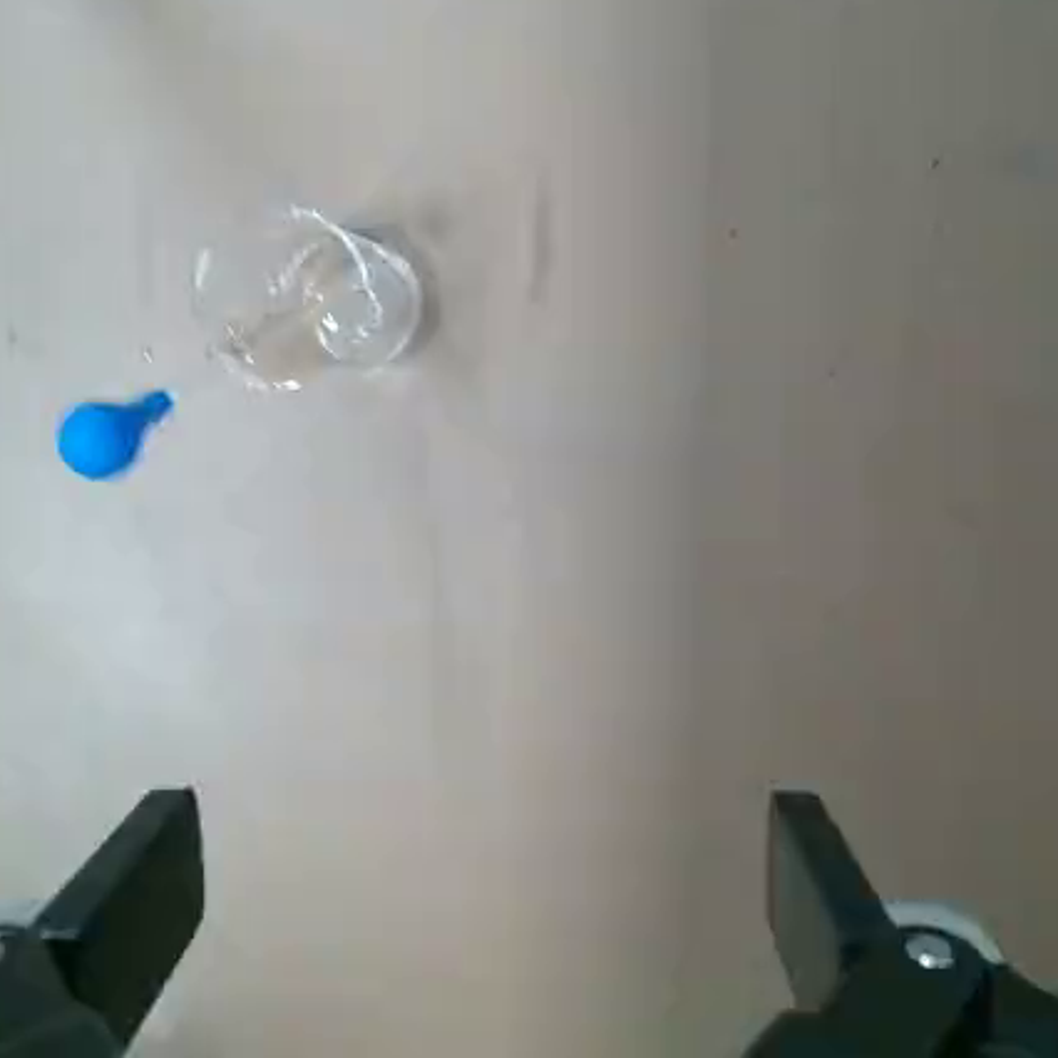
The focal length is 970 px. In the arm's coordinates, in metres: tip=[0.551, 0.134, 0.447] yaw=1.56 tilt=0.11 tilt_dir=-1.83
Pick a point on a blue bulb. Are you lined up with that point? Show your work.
Blue bulb: at (103, 435)
Going straight down, the gripper lands at: (611, 491)
Error right in the picture ~ -0.205 m
Error up in the picture ~ 0.047 m
Picture right, in the arm's axes = (cos(yaw), sin(yaw)) = (cos(1.56), sin(1.56)) = (0.011, 1.000)
Picture up, in the arm's axes = (-sin(yaw), cos(yaw)) = (-1.000, 0.011)
Move = error right * picture right + error up * picture up = -0.205 * (0.011, 1.000) + 0.047 * (-1.000, 0.011) = (-0.049, -0.204) m
Target = tip + move = (0.551, 0.134) + (-0.049, -0.204) = (0.502, -0.070) m
Length of the move = sqrt((-0.049)**2 + (-0.204)**2) = 0.210 m
Lined up (within 0.02 m)? 0.210 >= 0.02, so no
